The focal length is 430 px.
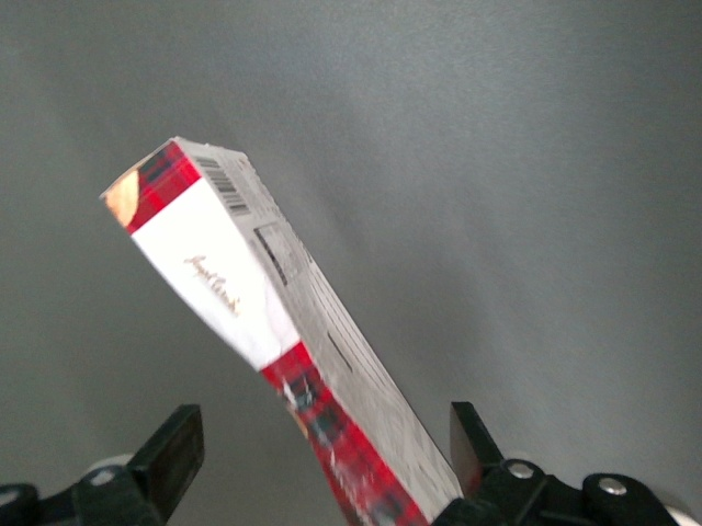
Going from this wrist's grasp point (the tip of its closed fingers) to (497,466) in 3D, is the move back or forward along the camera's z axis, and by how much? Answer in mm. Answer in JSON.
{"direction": "back", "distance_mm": 56}

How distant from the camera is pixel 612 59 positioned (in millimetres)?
207

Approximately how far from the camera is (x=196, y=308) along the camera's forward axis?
6.40 inches

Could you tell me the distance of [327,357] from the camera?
0.601ft

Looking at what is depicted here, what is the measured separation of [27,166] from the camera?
0.252 meters

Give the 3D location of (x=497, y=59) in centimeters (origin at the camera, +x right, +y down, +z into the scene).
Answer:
(7.2, -10.5, 21.2)

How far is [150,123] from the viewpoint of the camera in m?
0.238

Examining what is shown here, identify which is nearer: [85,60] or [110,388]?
[85,60]

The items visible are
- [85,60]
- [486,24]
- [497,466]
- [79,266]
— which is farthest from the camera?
[79,266]

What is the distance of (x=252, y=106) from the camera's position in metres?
0.230

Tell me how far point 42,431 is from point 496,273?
320mm

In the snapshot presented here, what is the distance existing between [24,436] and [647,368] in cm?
40.3

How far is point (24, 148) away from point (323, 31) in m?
0.188

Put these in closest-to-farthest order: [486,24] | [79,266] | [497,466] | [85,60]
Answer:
[497,466] < [486,24] < [85,60] < [79,266]

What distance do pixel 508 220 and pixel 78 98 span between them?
250 mm

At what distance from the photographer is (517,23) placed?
8.19 inches

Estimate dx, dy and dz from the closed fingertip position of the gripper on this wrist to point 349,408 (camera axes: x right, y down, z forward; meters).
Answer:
(0.010, 0.005, 0.011)

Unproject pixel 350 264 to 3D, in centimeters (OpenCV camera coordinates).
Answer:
(-0.2, -0.2, 24.3)

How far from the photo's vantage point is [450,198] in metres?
0.229

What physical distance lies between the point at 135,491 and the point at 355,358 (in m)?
0.131

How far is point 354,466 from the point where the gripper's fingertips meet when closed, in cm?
3.1

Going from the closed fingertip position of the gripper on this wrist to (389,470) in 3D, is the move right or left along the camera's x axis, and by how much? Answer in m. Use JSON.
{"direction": "right", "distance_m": 0.027}

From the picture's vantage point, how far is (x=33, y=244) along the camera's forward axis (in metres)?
0.263

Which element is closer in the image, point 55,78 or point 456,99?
point 456,99

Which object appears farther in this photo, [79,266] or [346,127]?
[79,266]

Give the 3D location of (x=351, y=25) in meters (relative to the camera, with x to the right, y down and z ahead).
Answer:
(-0.001, -0.124, 0.216)
